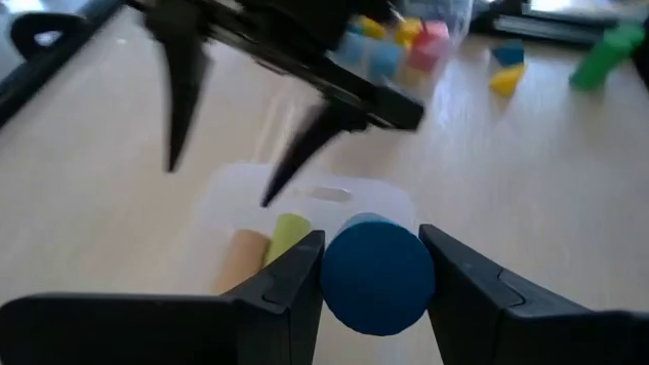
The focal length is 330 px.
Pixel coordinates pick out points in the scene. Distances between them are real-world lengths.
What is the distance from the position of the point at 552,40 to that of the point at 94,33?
24.27 inches

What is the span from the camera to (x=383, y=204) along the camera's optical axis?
31.0 cm

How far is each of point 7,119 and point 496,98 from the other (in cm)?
53.8

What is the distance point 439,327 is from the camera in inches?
3.32

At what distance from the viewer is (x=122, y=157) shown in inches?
12.78

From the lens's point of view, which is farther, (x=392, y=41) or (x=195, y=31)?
(x=392, y=41)

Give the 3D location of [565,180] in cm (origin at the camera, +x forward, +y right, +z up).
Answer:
(33.4, 24.6, 0.2)

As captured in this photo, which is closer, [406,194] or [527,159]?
[406,194]

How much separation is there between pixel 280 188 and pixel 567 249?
0.877 feet

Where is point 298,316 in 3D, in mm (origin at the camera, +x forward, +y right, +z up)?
(66, -5, -27)

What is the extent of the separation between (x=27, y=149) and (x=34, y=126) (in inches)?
1.21

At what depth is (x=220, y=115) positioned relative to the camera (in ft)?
1.19

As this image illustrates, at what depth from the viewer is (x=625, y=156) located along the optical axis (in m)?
0.36

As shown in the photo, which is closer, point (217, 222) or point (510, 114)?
point (217, 222)

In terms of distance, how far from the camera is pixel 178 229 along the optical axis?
0.29 meters

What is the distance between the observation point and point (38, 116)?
348 millimetres

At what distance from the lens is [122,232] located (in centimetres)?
28.2

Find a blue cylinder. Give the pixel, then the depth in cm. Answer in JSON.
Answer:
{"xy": [378, 275], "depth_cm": 8.0}
